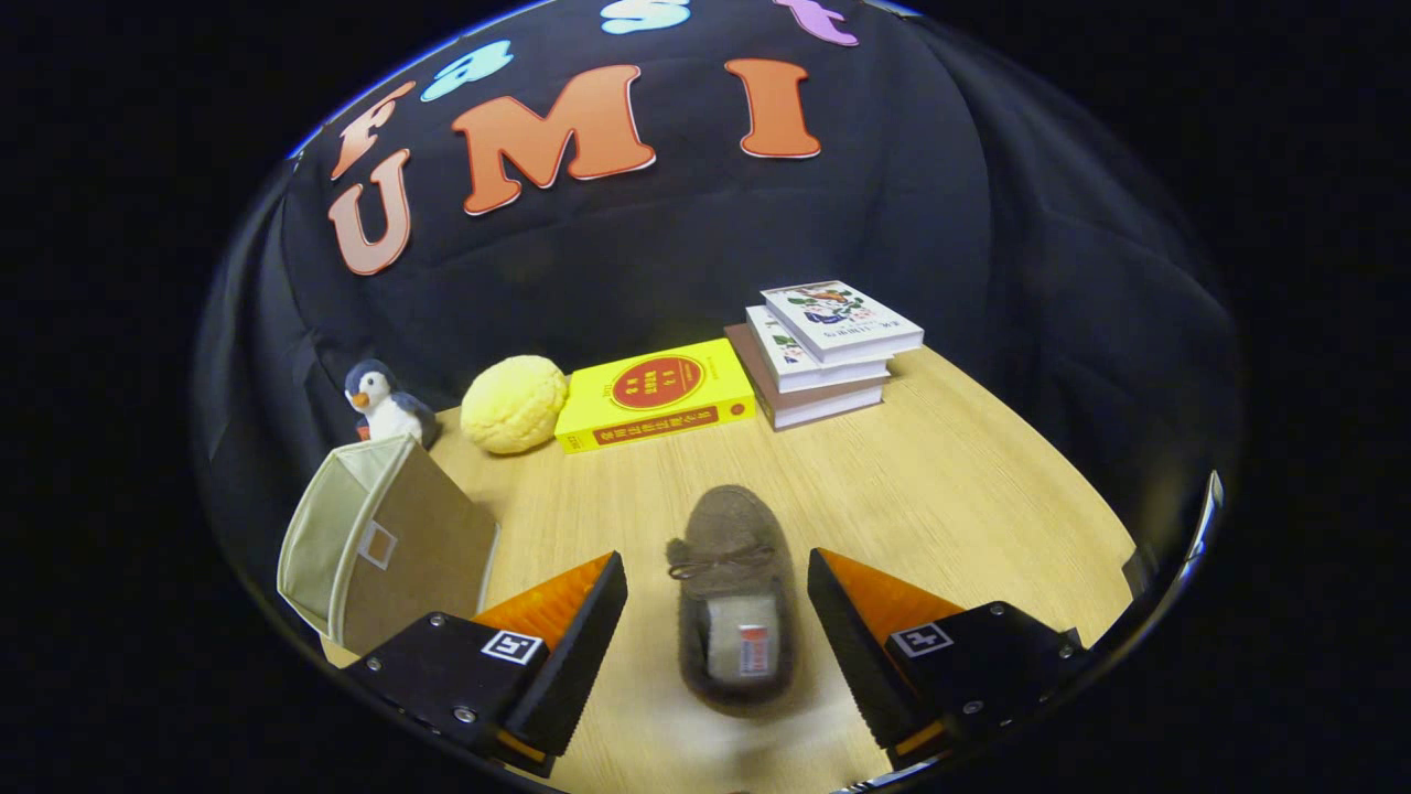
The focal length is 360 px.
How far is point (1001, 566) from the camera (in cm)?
22.1
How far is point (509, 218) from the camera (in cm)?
47.8
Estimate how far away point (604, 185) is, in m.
0.482
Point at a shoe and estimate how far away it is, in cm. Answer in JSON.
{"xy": [732, 571], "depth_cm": 21.8}
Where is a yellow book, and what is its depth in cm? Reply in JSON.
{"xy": [678, 389], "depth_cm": 47.0}
